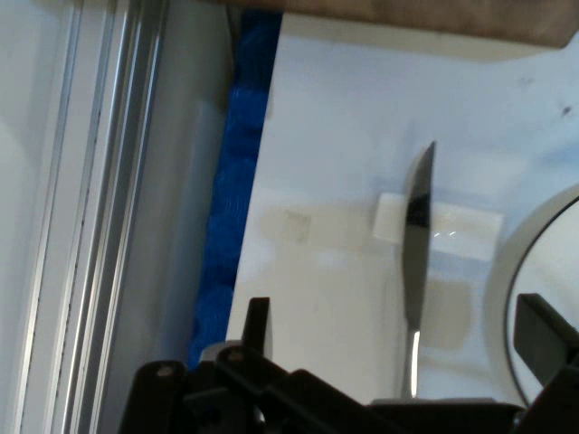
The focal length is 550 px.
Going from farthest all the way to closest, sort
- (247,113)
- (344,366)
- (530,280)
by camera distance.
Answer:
(247,113), (344,366), (530,280)

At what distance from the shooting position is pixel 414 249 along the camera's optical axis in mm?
346

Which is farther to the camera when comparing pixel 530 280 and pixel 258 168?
pixel 258 168

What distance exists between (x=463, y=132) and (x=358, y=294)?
0.413ft

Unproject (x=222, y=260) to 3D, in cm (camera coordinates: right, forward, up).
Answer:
(-7.9, 63.7, -5.2)

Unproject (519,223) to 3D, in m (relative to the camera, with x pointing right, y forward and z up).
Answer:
(0.141, 0.338, -0.005)

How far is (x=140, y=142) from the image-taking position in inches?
16.98

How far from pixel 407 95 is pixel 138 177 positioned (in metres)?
0.22

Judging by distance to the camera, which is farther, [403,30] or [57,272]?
[57,272]

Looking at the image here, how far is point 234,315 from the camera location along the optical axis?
0.40 metres

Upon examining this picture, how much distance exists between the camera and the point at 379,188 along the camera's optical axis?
1.196 ft

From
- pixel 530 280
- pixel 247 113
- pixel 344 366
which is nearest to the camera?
pixel 530 280

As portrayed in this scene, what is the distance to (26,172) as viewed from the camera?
16.69 inches

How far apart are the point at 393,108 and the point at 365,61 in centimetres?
3.6

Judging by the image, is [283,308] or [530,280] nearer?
[530,280]

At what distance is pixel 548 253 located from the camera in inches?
13.04

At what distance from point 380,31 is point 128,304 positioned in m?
0.33

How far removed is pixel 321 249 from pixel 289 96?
109mm

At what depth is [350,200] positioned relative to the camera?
371 mm

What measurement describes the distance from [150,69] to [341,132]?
0.16 meters

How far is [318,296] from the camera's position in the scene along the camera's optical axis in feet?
1.25

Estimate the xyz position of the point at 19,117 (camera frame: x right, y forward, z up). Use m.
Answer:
(-0.205, 0.418, 0.075)

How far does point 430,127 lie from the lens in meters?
0.35
